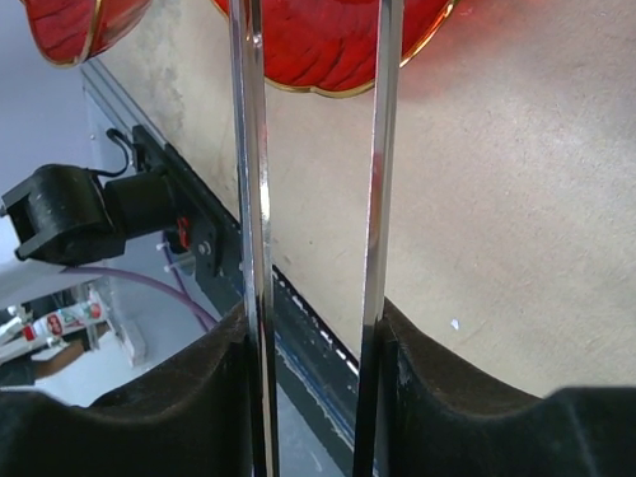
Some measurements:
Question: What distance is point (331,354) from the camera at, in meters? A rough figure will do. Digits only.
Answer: 0.38

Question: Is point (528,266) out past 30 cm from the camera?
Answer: no

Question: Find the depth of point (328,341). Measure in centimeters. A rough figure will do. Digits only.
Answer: 38

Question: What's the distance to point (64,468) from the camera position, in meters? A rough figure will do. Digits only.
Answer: 0.04

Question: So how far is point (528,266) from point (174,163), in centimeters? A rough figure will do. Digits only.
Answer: 39

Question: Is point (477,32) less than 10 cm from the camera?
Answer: no

